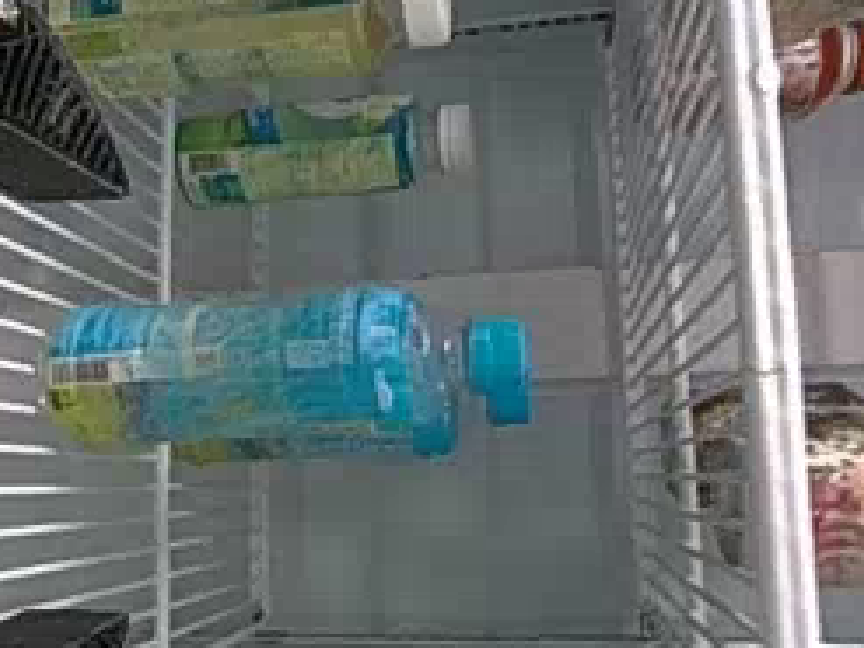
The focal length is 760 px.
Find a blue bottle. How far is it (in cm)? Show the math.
Position in the image: (316, 373)
Edge pixels: (49, 383), (525, 369)
Span in the image = sqrt((525 - 49)^2 + (383 - 369)^2) = 476 px
Actual span ≈ 20.0 cm
Depth = focal length * actual span / span in the image = 760 * 20.0 / 476 = 31.9 cm
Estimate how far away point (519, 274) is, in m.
0.581
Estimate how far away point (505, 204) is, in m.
0.608
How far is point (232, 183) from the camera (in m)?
0.459
